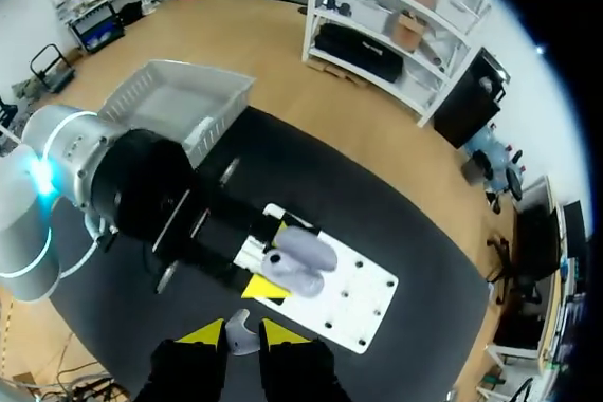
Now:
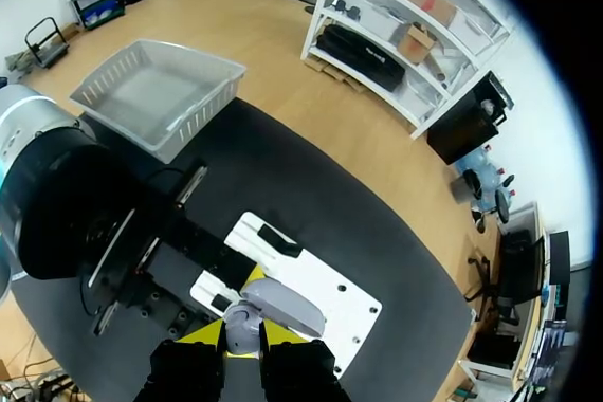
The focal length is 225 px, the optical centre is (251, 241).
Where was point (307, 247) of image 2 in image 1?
[324, 229]
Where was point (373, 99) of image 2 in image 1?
[377, 93]
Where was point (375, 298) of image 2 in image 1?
[391, 273]
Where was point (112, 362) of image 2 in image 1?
[153, 350]
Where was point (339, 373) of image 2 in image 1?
[363, 347]
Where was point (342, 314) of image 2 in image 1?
[361, 288]
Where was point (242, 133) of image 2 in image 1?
[258, 137]
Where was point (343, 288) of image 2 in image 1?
[360, 264]
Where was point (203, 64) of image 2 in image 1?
[215, 78]
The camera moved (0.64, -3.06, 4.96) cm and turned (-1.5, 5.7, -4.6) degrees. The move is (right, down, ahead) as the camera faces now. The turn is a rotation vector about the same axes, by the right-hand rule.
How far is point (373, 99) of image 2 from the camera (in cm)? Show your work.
In image 1: (377, 93)
Lens distortion: too large to triangulate
Depth ≈ 138.8 cm
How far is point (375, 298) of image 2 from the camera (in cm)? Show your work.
In image 1: (391, 273)
Lens distortion: too large to triangulate
Depth ≈ 35.3 cm
